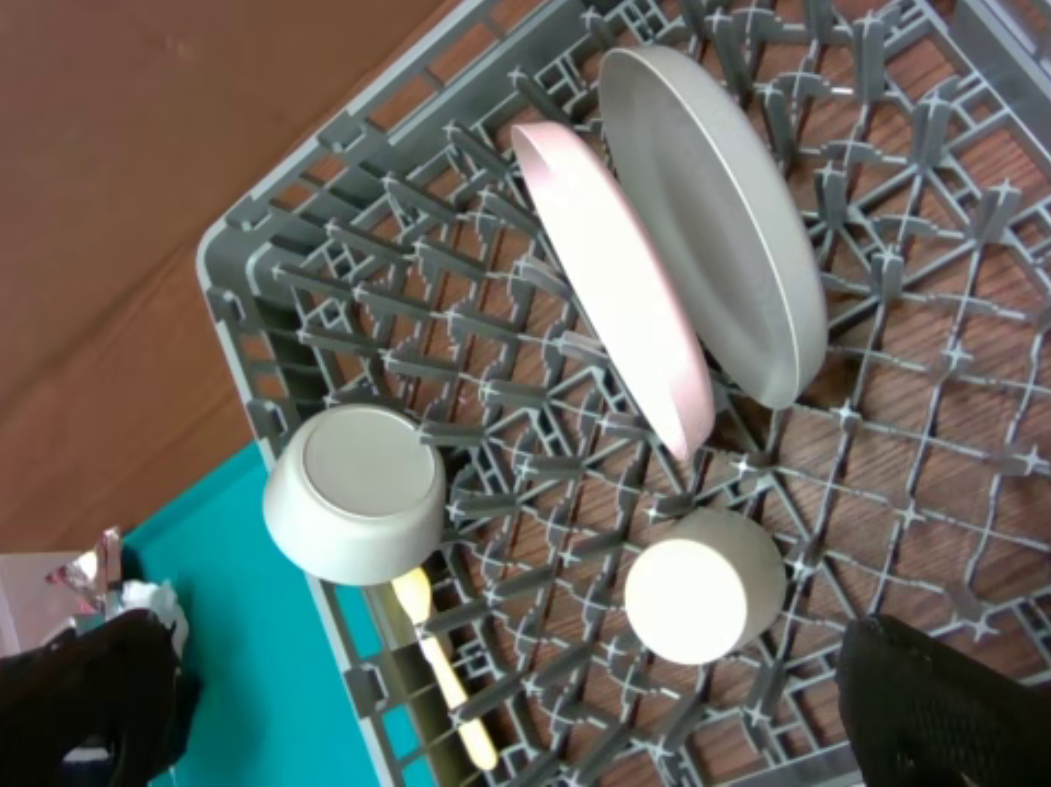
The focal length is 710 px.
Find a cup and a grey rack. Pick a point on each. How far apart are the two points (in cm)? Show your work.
Cup: at (352, 494), depth ≈ 41.8 cm
Grey rack: at (973, 483), depth ≈ 36.8 cm
Difference across the image ≈ 33.4 cm
Depth difference = 41.8 - 36.8 = 5.0 cm
Total distance = √(difference across the image² + depth difference²) = √(33.4² + 5.0²) = 33.8 cm
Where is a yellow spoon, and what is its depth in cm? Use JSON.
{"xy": [411, 586], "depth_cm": 47.2}
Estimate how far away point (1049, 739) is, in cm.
6.1
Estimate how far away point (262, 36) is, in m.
0.526
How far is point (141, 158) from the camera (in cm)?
58.0
